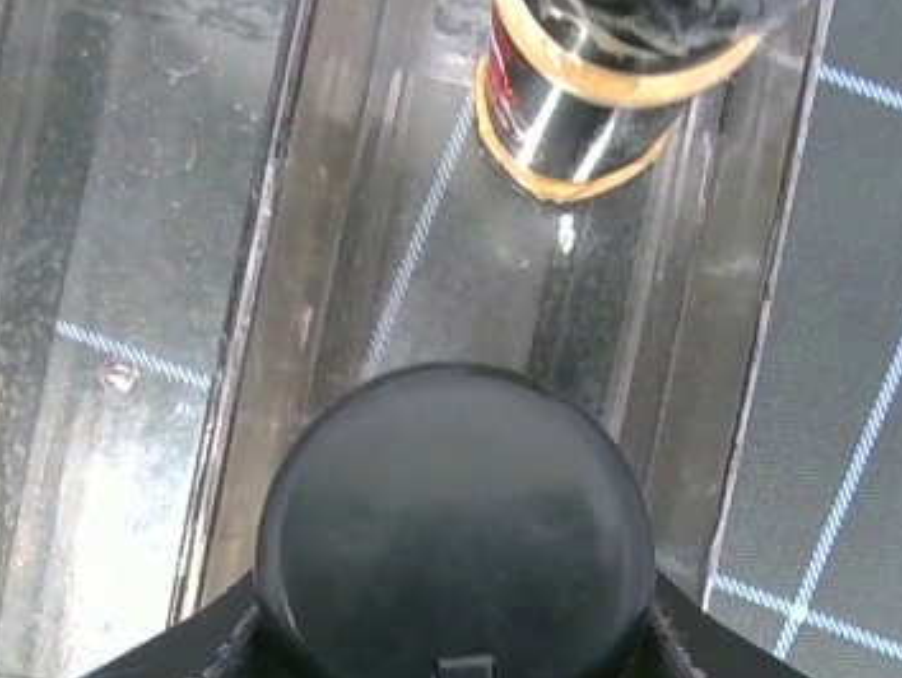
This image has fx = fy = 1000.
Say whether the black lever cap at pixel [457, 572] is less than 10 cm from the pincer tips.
Yep.

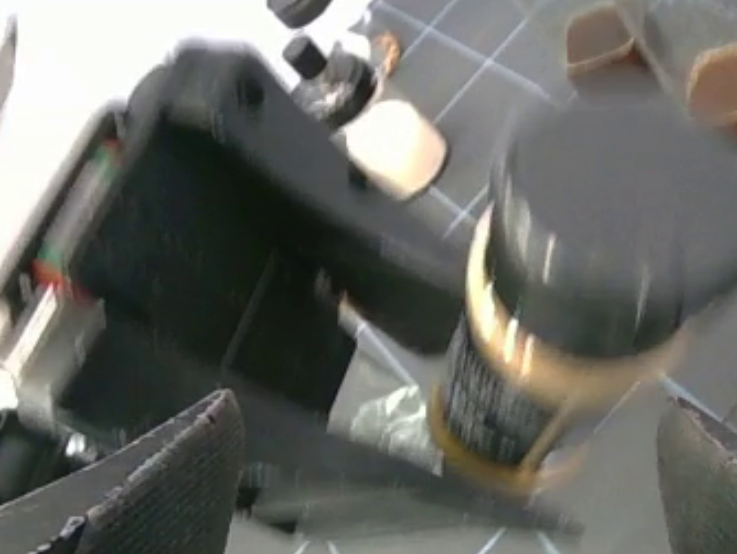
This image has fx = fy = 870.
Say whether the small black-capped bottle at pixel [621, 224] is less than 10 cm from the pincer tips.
Yep.

